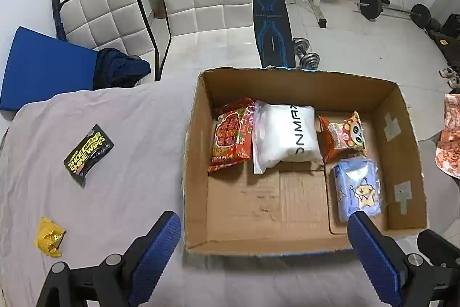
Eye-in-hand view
Question: From the camera's perspective, is 'to the right of the white pillow pack at <287, 135>' a wrong description of where the black wipes pouch is?
Answer: Yes

Question: To decrease the gap between the black wipes pouch and the white pillow pack at <287, 135> by moving only the black wipes pouch, do I sweep it left or right in the image?
Answer: Right

